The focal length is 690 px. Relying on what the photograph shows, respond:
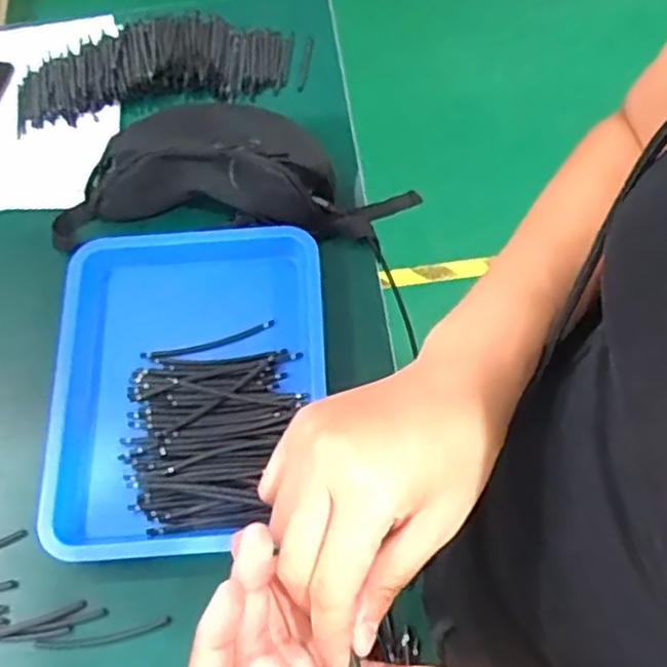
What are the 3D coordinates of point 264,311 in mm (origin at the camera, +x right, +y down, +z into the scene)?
(-73, -23, 729)

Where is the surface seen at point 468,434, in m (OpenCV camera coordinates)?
(0.056, 0.042, 0.289)

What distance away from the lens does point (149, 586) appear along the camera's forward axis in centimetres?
62.7

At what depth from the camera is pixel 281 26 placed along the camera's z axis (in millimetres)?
920

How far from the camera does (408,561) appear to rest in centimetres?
28.8

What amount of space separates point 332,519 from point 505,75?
200.1 cm

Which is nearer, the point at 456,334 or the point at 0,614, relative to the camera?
the point at 456,334

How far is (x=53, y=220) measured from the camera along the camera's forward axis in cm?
79.9

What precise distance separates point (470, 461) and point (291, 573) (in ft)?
0.28

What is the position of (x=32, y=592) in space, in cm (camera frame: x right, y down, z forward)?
(-27.1, 23.3, 62.3)

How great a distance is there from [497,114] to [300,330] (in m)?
1.56

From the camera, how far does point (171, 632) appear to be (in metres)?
0.60

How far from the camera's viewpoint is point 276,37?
0.91 m

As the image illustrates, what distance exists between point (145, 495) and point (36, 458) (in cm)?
12.8

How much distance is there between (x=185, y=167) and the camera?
2.426 ft

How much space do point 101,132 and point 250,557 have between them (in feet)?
2.31

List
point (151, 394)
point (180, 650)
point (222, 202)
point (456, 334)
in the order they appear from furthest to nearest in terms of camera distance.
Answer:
1. point (222, 202)
2. point (151, 394)
3. point (180, 650)
4. point (456, 334)

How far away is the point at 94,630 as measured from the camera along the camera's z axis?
607 mm

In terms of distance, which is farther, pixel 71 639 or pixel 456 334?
pixel 71 639

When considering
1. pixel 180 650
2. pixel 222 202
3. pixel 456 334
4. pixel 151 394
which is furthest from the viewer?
pixel 222 202

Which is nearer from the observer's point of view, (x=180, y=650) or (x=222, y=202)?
(x=180, y=650)

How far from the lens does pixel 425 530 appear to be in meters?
0.29

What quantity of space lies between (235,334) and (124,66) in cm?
38.9
